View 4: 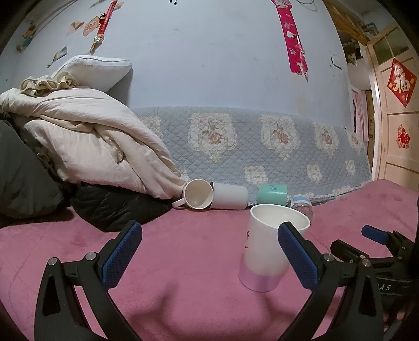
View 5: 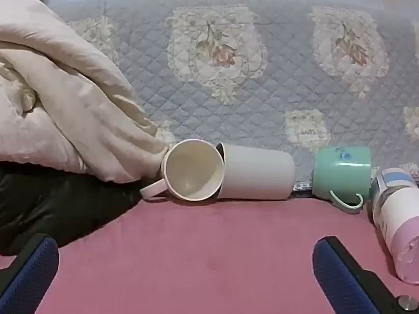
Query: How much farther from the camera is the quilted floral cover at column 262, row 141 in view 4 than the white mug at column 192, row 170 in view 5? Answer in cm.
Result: 20.8 centimetres
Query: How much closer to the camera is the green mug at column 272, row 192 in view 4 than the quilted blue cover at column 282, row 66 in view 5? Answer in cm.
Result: 9.9 centimetres
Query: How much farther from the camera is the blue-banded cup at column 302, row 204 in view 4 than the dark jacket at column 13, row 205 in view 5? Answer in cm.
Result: 11.6 centimetres
